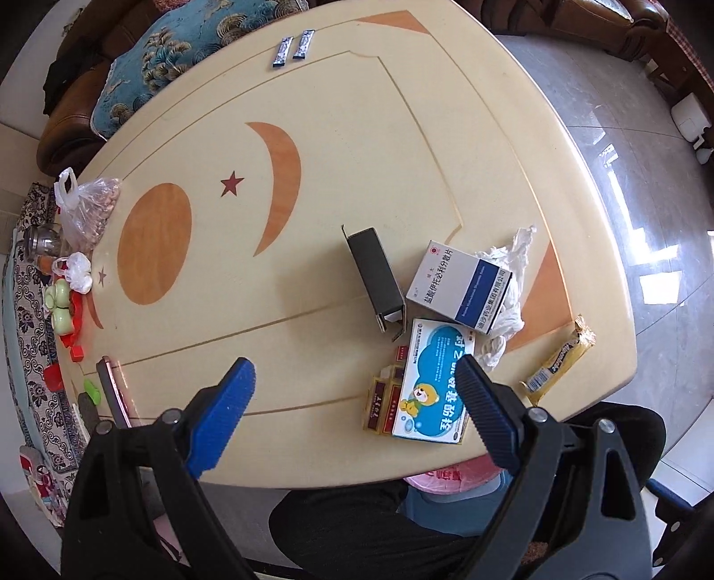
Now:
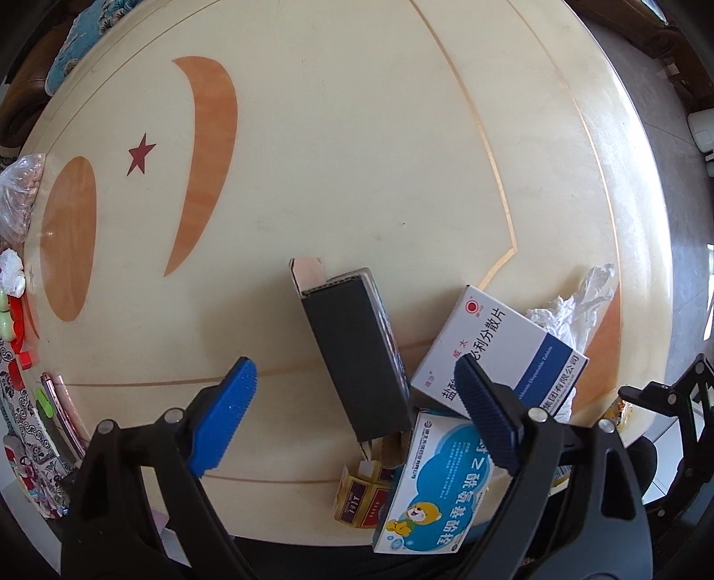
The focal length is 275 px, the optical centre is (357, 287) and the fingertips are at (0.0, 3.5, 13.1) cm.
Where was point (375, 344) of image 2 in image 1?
[383, 260]
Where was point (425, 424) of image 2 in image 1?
[419, 325]
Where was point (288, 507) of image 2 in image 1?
[328, 430]
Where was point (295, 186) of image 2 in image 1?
[337, 201]
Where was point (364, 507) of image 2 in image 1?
[384, 407]
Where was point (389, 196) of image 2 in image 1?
[389, 204]
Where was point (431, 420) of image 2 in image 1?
[422, 322]
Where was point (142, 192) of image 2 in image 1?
[235, 207]
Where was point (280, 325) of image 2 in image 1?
[330, 276]
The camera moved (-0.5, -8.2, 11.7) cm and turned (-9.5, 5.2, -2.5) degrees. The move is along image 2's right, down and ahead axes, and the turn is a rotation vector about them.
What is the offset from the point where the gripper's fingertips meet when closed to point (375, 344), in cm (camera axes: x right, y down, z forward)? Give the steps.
Same point in image 1: (383, 260)
Lens distortion: small
Corrected for the turn = (383, 260) rotated by (9.5, -5.2, 2.5) degrees = (361, 214)
Parallax in y = 214 - 344 = -130 px
Pixels from centre = 214 - 287 = -73 px
Depth = (focal length * move down - pixels from centre * move ahead) / parallax = (275 * (-8.2) - (-73) * 11.7) / (-130) = (-2255 - (-854.1)) / (-130) = -1400.9 / (-130) = 10.8 cm
Right of the camera = (x - centre x) * depth / focal length = (375 - 357) * 10.8 / 275 = 0.7 cm
Down from the camera = (y - centre y) * depth / focal length = (344 - 287) * 10.8 / 275 = 2.2 cm
Offset = (right, down, depth) - fingertips = (0.7, 2.2, 10.8) - (0.0, 3.5, 13.1) = (0.7, -1.3, -2.3) cm
If I closed now, would that point be between the fingertips? maybe
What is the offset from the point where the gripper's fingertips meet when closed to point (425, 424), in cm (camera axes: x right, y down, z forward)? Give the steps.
Same point in image 1: (419, 325)
Lens distortion: too large to triangulate
Depth by eye ≈ 13.7 cm
Right of the camera ≈ 3.9 cm
Down from the camera ≈ 7.7 cm
Offset = (right, down, depth) - fingertips = (3.9, 7.7, 13.7) - (0.0, 3.5, 13.1) = (3.9, 4.2, 0.6) cm
If I closed now, would that point be between the fingertips? no
